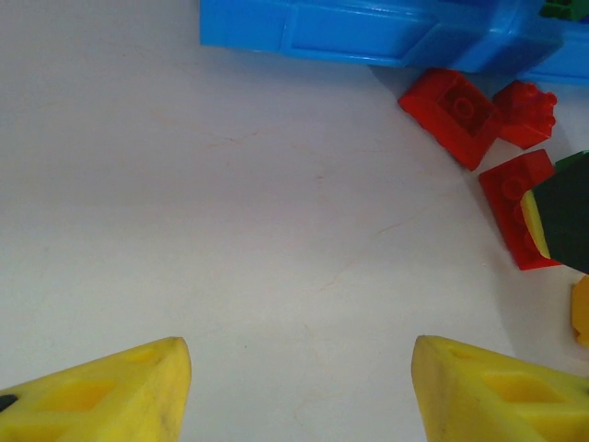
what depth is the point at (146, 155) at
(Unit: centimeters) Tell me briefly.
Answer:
17.8 cm.
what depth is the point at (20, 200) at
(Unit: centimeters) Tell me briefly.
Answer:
15.9 cm.
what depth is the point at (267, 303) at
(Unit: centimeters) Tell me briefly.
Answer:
17.6 cm.
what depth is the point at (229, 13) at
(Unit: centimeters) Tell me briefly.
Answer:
15.6 cm.
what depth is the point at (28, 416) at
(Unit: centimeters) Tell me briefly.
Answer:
5.8 cm.
